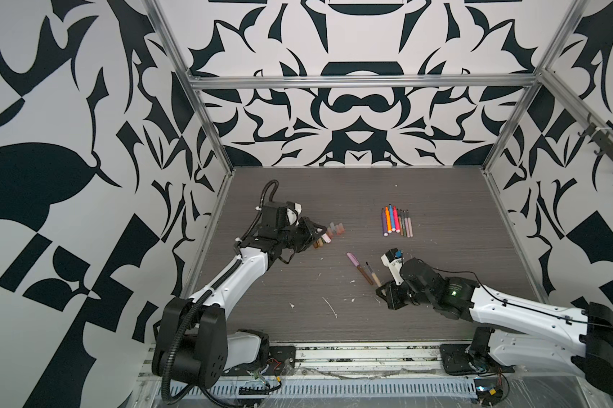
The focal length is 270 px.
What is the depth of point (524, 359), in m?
0.566
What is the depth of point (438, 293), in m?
0.607
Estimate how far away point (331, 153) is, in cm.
122.7
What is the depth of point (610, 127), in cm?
69.5
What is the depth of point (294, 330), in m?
0.815
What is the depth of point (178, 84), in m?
0.926
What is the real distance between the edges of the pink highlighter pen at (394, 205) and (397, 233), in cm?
11.7
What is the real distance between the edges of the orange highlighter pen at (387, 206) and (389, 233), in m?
0.113
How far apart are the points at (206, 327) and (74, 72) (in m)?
0.594
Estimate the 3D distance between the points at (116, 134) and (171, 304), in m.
0.492
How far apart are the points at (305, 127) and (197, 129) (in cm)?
41.4
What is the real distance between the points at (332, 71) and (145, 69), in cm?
55.4
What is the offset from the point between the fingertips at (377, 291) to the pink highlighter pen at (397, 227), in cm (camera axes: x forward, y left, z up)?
23.1, -10.0, 15.8
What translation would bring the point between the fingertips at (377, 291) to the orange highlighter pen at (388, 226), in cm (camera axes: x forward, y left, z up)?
23.4, -6.9, 16.1
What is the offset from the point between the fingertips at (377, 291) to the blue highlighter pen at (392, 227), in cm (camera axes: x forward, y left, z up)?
23.3, -8.4, 15.6
